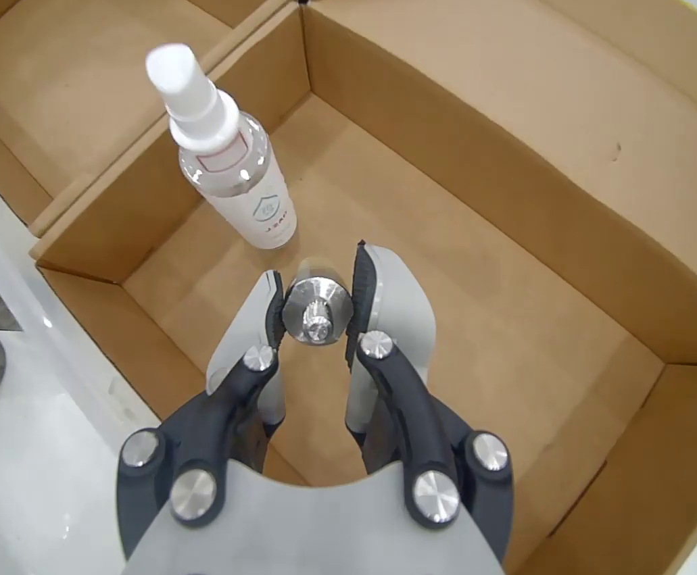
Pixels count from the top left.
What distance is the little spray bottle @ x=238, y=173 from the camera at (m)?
0.126 metres
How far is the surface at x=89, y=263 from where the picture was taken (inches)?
7.2 inches
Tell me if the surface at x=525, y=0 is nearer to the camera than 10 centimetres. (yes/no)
no
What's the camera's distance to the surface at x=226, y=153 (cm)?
11.5 centimetres
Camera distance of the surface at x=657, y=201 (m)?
0.161 metres
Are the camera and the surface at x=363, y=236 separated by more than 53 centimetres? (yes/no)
no
